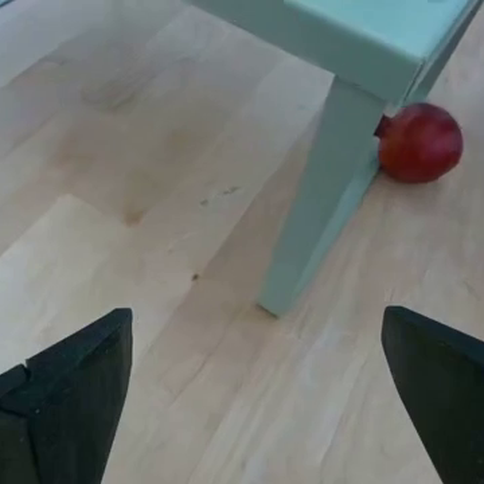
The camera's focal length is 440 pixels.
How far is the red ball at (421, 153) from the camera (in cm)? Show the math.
Actual span ≈ 4.6 cm
Endpoints: (416, 103), (424, 182)
Span in the image = √((424 - 416)² + (182 - 103)²) = 79 px
Distance from the camera = focal length × actual span / span in the image = 440 × 4.6 / 79 = 25.6 cm
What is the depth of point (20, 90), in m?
0.290
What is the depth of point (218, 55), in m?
0.327
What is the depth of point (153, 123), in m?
0.284
